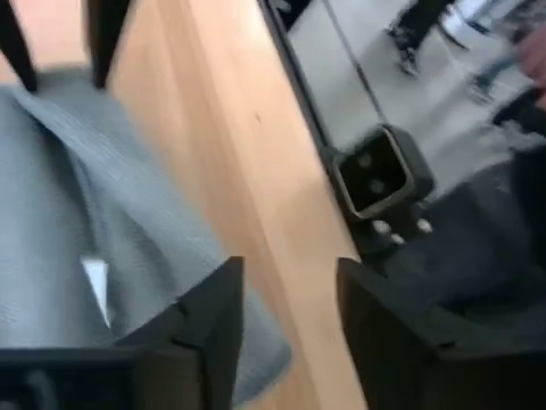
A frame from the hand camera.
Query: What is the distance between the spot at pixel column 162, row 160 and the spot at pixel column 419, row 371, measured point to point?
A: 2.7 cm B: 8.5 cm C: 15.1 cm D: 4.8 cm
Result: C
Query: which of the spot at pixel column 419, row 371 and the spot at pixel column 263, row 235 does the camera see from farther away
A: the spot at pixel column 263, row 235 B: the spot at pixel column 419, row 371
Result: A
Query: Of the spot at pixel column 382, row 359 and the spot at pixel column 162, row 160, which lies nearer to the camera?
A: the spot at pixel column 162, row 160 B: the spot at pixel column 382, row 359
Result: B
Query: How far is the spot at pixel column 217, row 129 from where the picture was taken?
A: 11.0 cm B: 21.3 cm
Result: B
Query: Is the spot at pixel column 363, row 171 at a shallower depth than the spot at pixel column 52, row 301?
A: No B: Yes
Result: A
